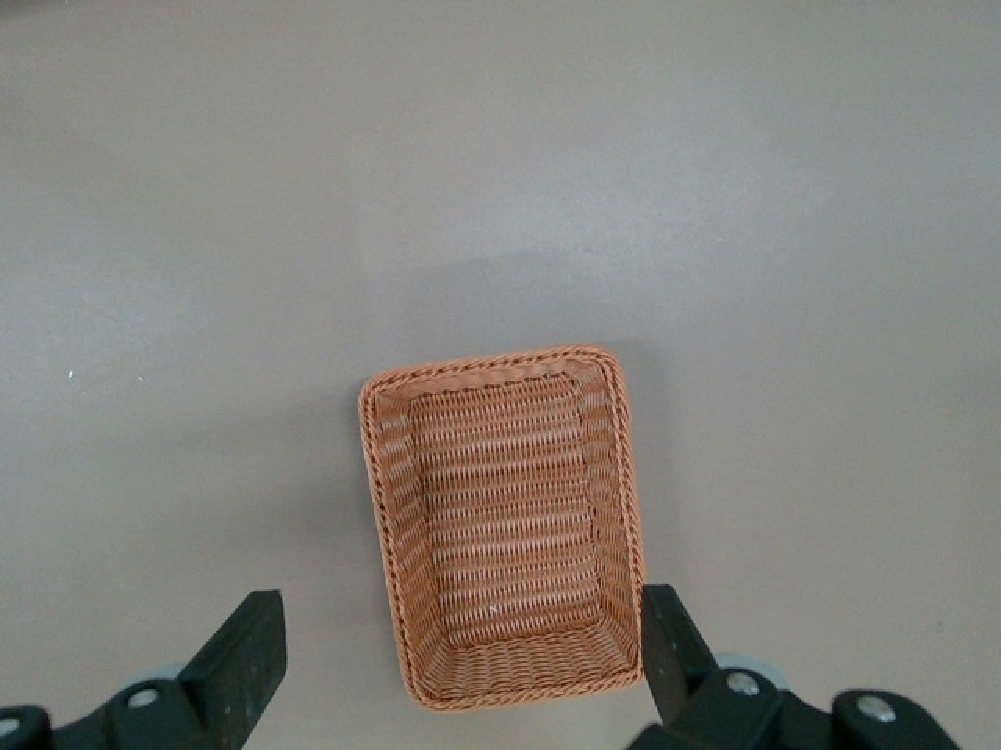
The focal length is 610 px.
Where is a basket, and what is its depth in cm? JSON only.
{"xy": [498, 457], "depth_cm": 60.7}
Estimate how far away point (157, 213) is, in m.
0.588
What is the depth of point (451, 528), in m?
0.615
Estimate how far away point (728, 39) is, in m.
0.564
